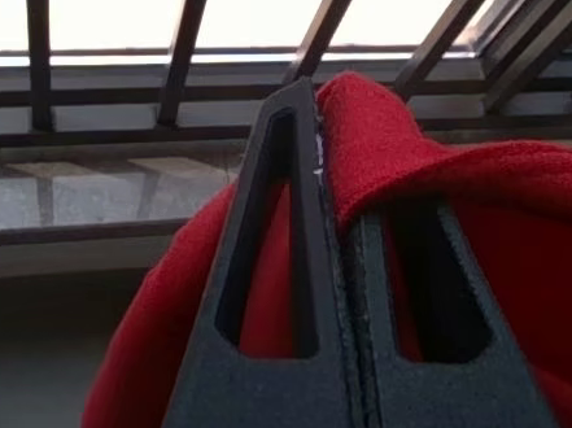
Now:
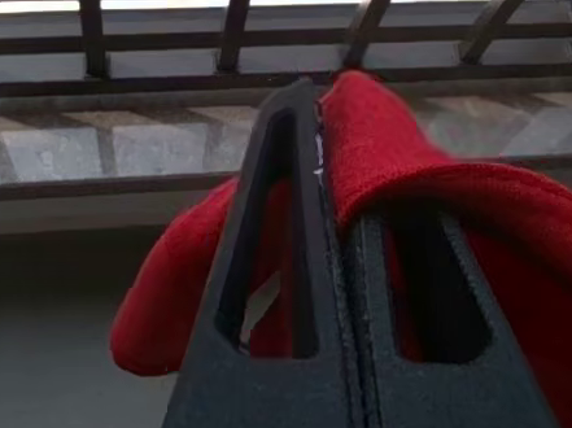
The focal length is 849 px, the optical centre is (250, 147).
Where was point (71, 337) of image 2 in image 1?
[11, 384]
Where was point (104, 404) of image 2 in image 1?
out of view
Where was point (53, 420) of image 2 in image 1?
out of view
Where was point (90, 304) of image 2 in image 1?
[30, 349]
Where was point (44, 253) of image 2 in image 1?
out of view
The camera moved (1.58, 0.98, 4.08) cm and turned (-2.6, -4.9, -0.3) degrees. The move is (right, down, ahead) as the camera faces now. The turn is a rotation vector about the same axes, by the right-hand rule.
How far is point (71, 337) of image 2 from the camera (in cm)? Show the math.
Match in image 1: (11, 384)
Lens distortion: small
With the camera's turn undone = (11, 384) rotated by (2.6, 4.9, 0.3) degrees = (89, 338)
Parallax in x = 89 − 71 = 18 px
Pixels from centre = 89 − 250 = -161 px
Depth = (focal length × move right − pixels from centre × move ahead) / parallax = (849 × 1.58 − (-161) × 4.08) / 18 = (1341.42 − (-656.88)) / 18 = 1998.3 / 18 = 111.0 cm
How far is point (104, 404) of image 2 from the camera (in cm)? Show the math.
Match in image 1: out of view, so can't triangulate
Depth ≈ 110.1 cm
